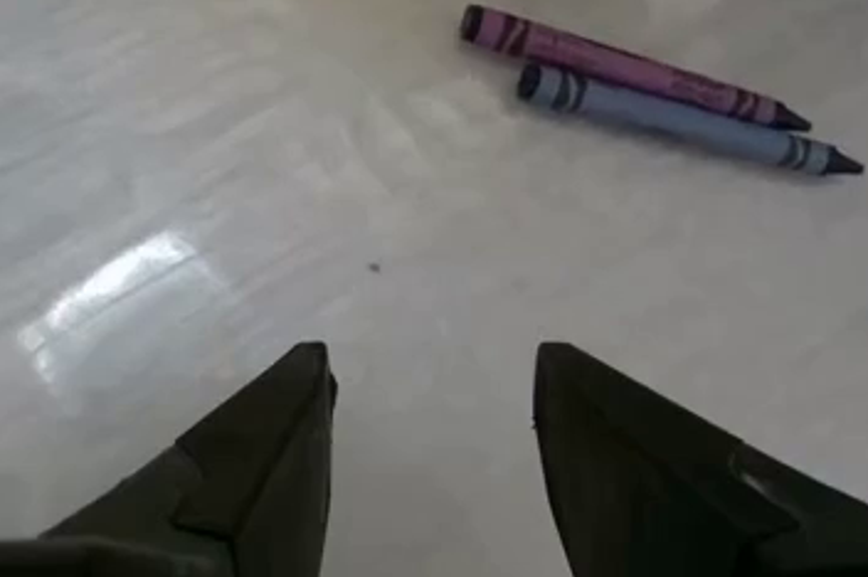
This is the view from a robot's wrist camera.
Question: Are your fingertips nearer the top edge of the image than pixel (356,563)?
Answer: Yes

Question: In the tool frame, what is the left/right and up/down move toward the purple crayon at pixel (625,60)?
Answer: 2.0 in to the right, 1.3 in up

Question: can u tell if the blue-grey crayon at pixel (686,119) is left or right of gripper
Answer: Right

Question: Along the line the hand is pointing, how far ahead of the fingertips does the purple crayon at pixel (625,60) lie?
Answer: 3.7 in

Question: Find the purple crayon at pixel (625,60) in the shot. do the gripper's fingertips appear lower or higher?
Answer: Lower

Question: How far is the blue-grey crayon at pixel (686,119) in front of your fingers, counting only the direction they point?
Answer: 3.6 in

